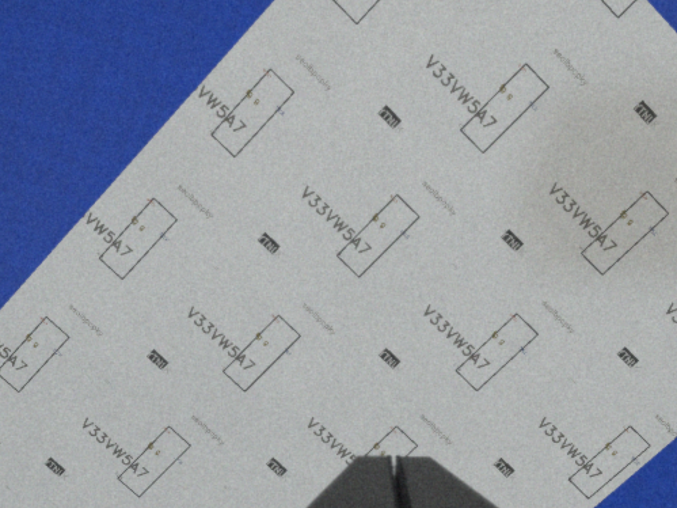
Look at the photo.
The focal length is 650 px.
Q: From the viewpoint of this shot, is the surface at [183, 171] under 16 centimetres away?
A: No.
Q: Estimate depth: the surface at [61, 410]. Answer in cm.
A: 24.3
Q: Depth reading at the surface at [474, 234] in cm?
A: 22.9
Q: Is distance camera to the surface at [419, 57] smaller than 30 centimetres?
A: Yes.
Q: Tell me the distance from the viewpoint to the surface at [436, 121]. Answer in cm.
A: 22.4
